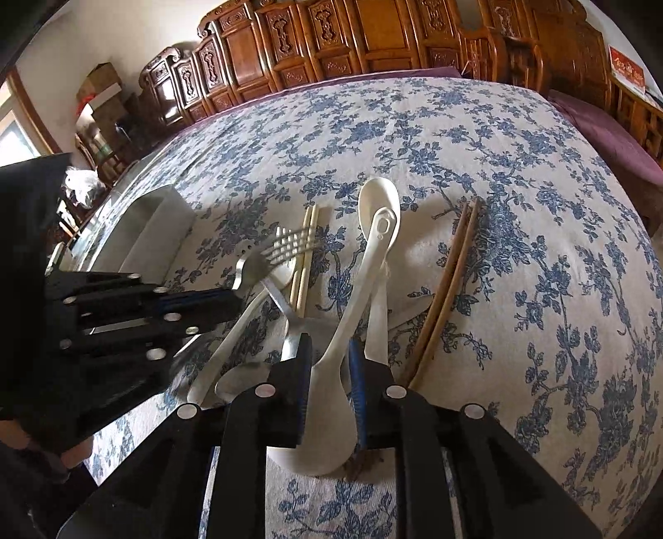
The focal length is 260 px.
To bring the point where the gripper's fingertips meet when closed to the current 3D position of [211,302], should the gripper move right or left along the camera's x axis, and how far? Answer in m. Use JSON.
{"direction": "left", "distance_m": 0.069}

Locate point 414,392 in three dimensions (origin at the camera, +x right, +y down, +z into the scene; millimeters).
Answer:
(29, 39, 78)

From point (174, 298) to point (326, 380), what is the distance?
9.7 cm

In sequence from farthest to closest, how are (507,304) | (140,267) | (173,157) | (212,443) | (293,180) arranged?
(173,157), (293,180), (140,267), (507,304), (212,443)

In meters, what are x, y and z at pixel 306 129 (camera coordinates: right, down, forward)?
(-0.035, -0.227, 0.337)

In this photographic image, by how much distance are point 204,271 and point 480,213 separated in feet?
0.82

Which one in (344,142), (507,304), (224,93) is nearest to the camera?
(507,304)

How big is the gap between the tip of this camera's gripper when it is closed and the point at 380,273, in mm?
62

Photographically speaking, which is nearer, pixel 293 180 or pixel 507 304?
pixel 507 304

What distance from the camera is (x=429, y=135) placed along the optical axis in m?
0.25

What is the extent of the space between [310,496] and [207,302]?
12.7 centimetres

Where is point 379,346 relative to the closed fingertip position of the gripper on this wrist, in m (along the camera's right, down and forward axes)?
(0.026, 0.000, 0.006)

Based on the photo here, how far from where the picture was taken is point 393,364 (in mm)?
137

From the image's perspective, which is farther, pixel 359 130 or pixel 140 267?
pixel 359 130

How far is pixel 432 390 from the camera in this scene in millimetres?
122

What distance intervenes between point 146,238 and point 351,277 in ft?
0.69

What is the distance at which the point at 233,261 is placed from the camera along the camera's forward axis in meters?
0.22

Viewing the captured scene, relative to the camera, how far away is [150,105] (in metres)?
1.19

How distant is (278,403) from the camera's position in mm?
77

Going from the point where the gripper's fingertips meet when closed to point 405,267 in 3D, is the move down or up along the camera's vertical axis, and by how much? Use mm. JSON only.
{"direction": "up", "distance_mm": 45}

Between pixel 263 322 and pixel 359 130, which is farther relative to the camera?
pixel 359 130

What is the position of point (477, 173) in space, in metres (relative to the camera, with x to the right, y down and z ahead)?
(0.140, -0.101, 0.198)

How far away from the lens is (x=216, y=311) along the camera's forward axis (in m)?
0.14

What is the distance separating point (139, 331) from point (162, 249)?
7.06 inches

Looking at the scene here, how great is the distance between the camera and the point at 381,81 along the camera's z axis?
16.31 inches

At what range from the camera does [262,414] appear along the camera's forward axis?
70 mm

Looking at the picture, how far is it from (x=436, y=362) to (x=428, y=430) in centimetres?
7.6
